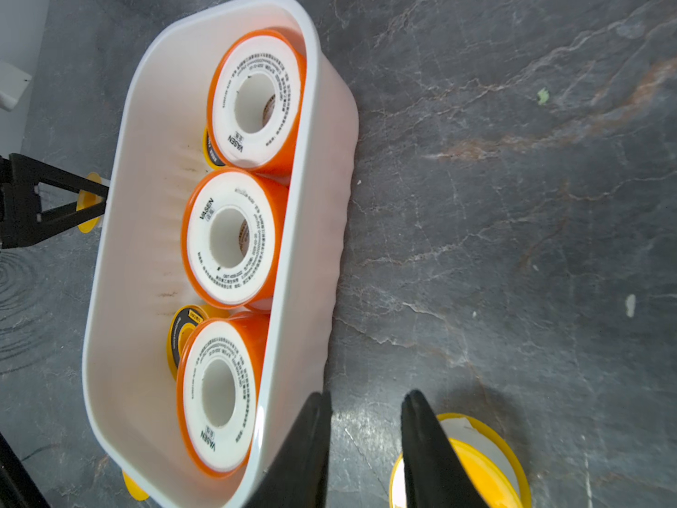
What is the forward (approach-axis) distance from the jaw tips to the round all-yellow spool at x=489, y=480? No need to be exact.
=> 7 mm
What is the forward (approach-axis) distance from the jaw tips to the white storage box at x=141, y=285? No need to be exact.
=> 123 mm
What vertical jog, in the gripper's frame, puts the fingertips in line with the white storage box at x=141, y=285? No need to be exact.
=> down: 49 mm
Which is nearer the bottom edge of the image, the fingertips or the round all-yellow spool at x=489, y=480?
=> the round all-yellow spool at x=489, y=480
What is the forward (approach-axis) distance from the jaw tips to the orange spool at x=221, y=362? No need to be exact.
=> 57 mm
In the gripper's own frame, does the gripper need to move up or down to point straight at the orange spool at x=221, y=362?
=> down
